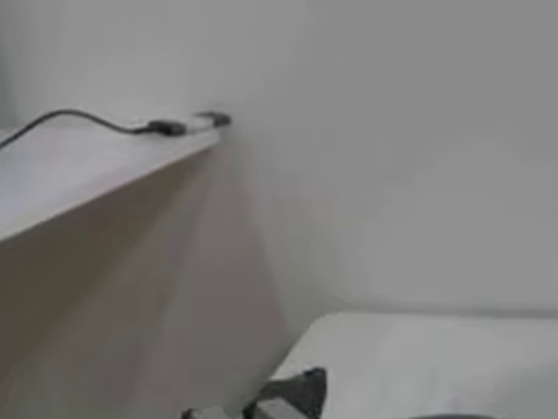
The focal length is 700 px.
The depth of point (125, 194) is 87.4 centimetres.
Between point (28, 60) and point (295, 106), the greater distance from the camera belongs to point (28, 60).
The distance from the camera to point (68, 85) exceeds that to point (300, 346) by 14.7 centimetres.
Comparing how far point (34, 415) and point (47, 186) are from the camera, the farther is point (34, 415).
